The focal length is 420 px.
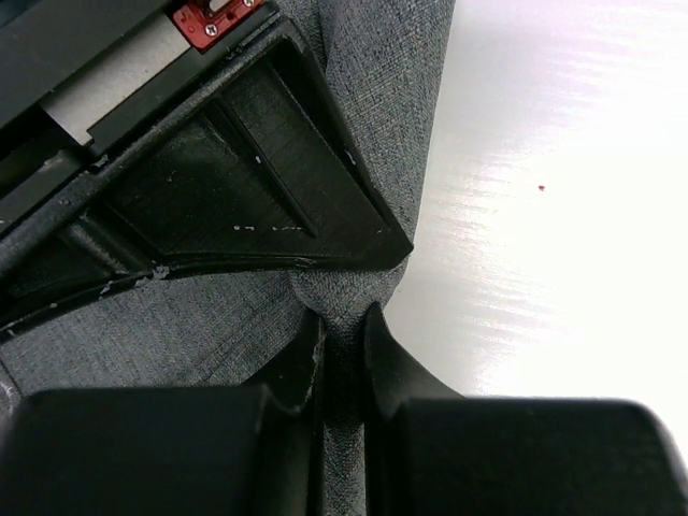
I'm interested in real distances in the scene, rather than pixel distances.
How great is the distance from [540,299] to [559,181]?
42 millimetres

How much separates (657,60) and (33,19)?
174 mm

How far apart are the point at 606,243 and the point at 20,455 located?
161mm

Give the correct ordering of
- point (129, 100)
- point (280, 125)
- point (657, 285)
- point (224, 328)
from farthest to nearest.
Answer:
point (224, 328)
point (657, 285)
point (280, 125)
point (129, 100)

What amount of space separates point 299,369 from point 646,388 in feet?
0.403

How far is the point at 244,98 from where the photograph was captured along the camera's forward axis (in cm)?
10.0

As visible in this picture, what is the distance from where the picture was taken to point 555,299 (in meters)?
0.147

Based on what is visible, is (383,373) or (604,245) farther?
(604,245)

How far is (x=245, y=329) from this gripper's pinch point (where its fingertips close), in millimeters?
47

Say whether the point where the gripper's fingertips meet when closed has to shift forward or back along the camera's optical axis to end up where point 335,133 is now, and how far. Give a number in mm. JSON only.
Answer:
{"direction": "back", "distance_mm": 37}

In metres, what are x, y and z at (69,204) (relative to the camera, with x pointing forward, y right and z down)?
(0.082, -0.055, -0.011)

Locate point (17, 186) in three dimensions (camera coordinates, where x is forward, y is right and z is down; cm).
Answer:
(7.7, -6.2, -1.4)

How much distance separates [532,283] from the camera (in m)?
0.149

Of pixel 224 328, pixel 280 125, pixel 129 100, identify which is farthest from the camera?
pixel 224 328

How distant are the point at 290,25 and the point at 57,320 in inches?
7.01

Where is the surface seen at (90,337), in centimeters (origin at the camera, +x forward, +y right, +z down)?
(18.9, -11.8, 3.5)

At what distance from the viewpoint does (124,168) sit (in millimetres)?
86

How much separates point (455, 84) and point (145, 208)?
11.7 cm

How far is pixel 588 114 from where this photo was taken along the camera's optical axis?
0.145m

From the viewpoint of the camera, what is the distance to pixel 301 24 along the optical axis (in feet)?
0.501

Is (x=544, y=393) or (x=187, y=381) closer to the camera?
(x=544, y=393)

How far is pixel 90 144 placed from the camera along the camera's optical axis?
8.2 centimetres

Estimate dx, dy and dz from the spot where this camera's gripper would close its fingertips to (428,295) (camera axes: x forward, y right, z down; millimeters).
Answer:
(8, 31, -6)

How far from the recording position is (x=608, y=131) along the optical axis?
14.4cm

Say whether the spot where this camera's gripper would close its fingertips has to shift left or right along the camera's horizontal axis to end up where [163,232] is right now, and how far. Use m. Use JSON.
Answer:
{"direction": "left", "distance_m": 0.043}

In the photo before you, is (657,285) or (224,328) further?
(224,328)

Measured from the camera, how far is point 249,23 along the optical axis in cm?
8.9
